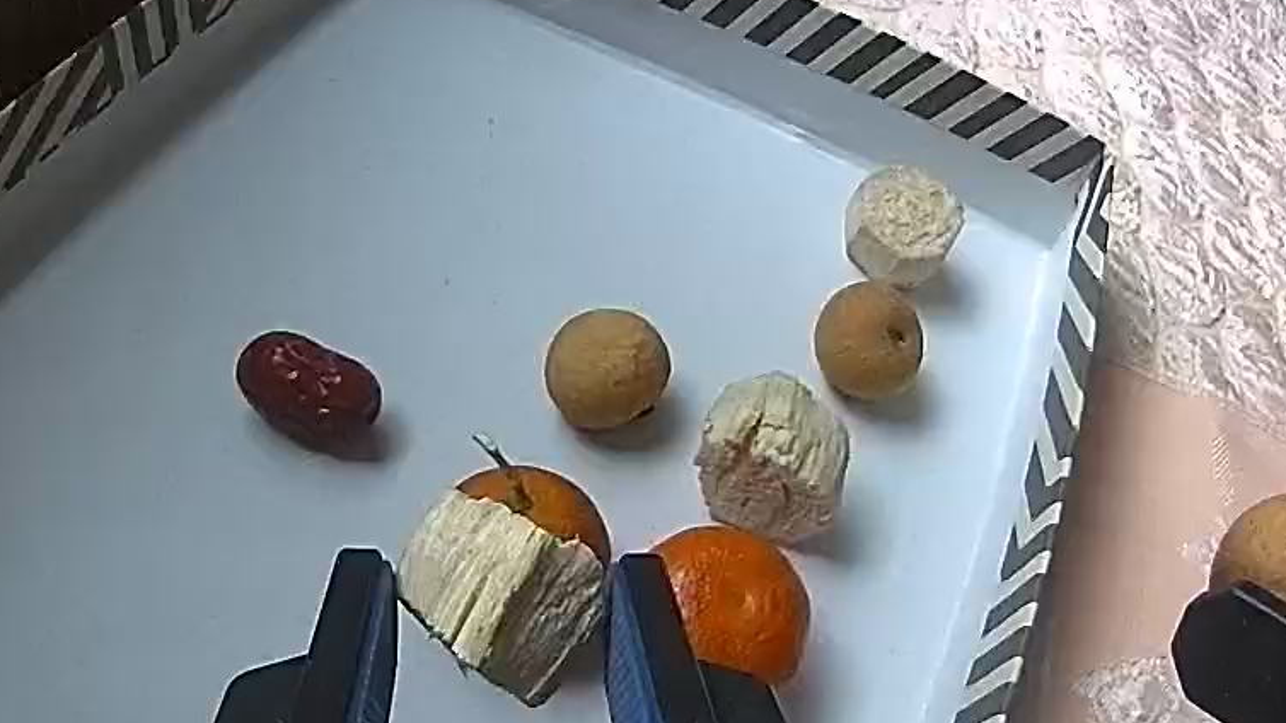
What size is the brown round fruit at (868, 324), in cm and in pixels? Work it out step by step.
Actual size ≈ 2.5 cm
Opposite edges: (868, 280), (868, 399)
Apparent size = 399 - 280 = 119 px
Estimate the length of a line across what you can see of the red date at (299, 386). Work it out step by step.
Actual size ≈ 2.9 cm
Opposite edges: (239, 356), (373, 423)
Apparent size = sqrt((373 - 239)^2 + (423 - 356)^2) = 150 px
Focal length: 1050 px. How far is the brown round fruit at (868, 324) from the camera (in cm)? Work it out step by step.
Distance from the camera = focal length * actual size / apparent size = 1050 * 2.5 / 119 = 22.1 cm
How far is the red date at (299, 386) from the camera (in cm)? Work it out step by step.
Distance from the camera = focal length * actual size / apparent size = 1050 * 2.9 / 150 = 20.3 cm
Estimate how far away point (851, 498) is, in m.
0.206
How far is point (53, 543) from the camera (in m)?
0.186
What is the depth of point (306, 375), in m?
0.195
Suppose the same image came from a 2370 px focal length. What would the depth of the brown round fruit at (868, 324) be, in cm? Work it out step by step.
Distance from the camera = focal length * actual size / apparent size = 2370 * 2.5 / 119 = 49.8 cm
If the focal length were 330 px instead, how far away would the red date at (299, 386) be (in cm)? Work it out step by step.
Distance from the camera = focal length * actual size / apparent size = 330 * 2.9 / 150 = 6.4 cm
